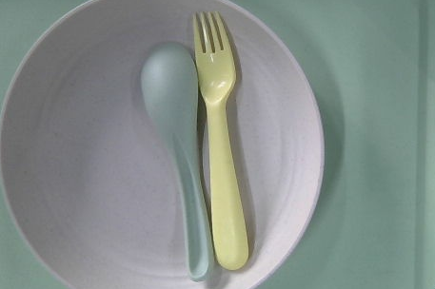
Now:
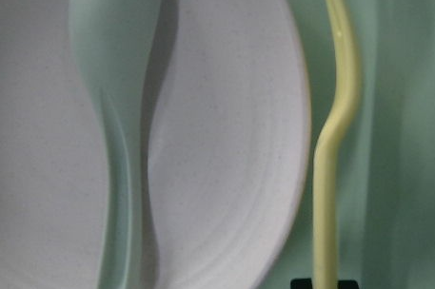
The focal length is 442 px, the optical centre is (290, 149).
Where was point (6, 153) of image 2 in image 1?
[109, 180]
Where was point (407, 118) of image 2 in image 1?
[370, 132]
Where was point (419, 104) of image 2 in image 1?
[376, 123]
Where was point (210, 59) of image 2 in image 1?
[252, 107]
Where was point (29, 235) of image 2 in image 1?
[128, 235]
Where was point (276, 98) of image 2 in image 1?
[297, 126]
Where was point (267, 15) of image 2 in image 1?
[291, 80]
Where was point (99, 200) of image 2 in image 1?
[180, 204]
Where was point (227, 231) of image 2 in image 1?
[271, 211]
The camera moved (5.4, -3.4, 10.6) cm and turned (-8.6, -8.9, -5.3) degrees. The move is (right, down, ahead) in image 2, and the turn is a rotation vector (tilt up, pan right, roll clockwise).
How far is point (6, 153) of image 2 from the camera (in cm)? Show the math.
Same point in image 1: (109, 180)
Lens distortion: small
Without the rotation = (109, 180) rotated by (8.6, 8.9, 5.3) degrees = (186, 101)
Disparity in x = 186 - 6 = 180 px
Pixels from centre = 186 - 290 = -104 px
Depth = (focal length × move right - pixels from centre × move ahead) / disparity = (442 × 5.4 - (-104) × 10.6) / 180 = (2386.8 - (-1102.4)) / 180 = 3489.2 / 180 = 19.4 cm
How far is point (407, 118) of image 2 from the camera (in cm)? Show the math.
Same point in image 1: (370, 132)
Lens distortion: small
Without the rotation = (370, 132) rotated by (8.6, 8.9, 5.3) degrees = (450, 74)
Disparity in y = 74 - 118 = -44 px
Pixels from centre = 74 - 149 = -75 px
Depth = (focal length × move down - pixels from centre × move ahead) / disparity = (442 × (-3.4) - (-75) × 10.6) / (-44) = (-1502.8 - (-795)) / (-44) = -707.8 / (-44) = 16.1 cm
